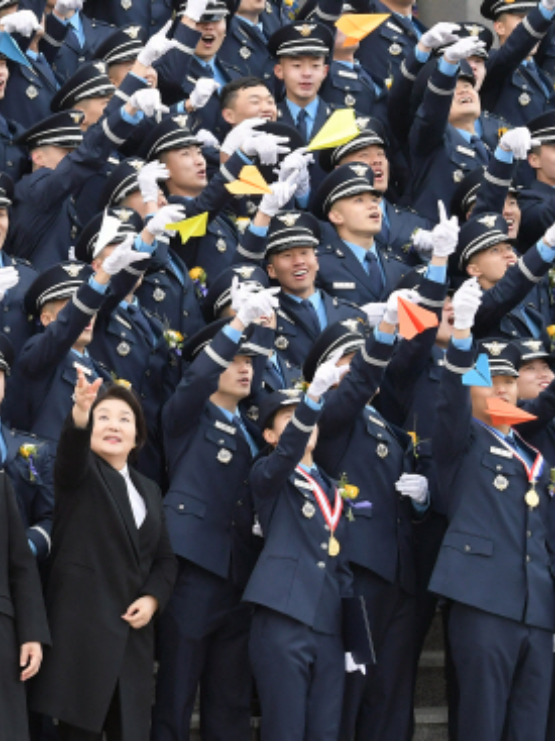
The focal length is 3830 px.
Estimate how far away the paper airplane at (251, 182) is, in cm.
2104.7
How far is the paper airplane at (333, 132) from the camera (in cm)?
2103.1
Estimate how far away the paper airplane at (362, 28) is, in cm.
2668.0
